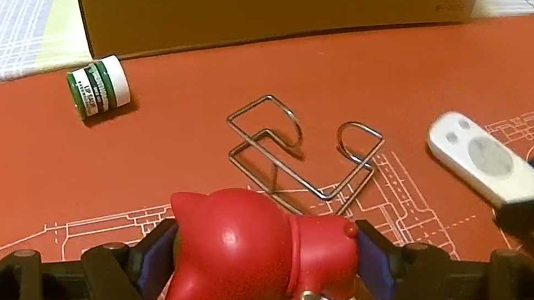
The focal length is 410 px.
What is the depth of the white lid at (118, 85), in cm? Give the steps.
Physical size ≈ 3.0 cm
Endpoints: (108, 56), (126, 104)
Size in pixels = √((126 − 108)² + (104 − 56)²) = 51 px
Distance from the camera = focal length × physical size / size in pixels = 410 × 3.0 / 51 = 24.1 cm
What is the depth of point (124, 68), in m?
0.269
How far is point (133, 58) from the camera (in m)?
0.277
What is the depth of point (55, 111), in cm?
23.6
